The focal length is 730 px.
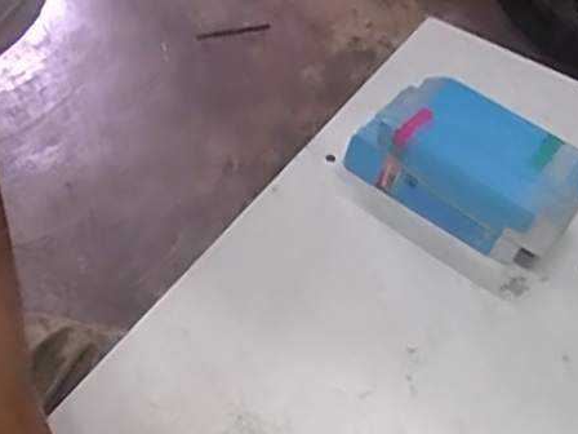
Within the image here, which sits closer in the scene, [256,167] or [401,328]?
[401,328]

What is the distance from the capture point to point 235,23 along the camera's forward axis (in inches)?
71.47

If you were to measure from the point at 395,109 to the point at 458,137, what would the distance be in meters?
0.06

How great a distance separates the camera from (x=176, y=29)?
1763mm

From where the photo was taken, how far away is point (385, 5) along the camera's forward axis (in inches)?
72.15

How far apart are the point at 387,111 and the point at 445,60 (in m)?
0.18

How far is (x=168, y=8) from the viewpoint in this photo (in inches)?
71.26

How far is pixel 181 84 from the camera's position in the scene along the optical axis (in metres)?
1.65

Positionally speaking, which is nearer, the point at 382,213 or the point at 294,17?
the point at 382,213

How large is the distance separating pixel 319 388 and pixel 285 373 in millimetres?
23

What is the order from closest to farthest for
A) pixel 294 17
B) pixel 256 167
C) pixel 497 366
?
pixel 497 366 → pixel 256 167 → pixel 294 17

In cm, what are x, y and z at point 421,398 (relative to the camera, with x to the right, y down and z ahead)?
(8.3, 11.4, 45.6)

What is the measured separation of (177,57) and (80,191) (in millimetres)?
463

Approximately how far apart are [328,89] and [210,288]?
120.1 centimetres

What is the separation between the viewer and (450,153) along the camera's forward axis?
1.709ft

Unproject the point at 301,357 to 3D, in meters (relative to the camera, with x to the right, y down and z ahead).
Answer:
(0.008, 0.090, 0.465)

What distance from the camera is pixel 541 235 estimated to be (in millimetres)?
498

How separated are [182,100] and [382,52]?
498mm

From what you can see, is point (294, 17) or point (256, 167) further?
point (294, 17)

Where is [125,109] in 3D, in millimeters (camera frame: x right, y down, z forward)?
(-357, -235, 1579)

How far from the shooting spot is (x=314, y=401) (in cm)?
44.6

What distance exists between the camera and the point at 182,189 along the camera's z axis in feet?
4.74

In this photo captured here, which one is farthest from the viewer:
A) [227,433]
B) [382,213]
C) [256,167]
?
[256,167]
